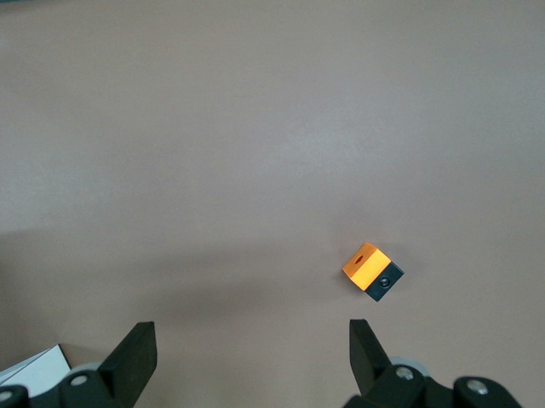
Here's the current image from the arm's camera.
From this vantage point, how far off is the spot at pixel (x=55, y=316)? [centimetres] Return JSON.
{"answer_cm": 65.5}

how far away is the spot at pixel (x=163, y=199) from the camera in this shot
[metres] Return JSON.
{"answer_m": 0.639}

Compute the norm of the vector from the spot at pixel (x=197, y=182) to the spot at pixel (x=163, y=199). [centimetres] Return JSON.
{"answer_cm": 7.5}

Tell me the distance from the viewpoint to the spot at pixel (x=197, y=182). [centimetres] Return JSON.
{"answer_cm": 63.6}

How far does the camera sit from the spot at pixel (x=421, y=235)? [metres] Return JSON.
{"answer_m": 0.637}

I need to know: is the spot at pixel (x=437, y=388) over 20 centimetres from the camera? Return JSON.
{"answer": false}

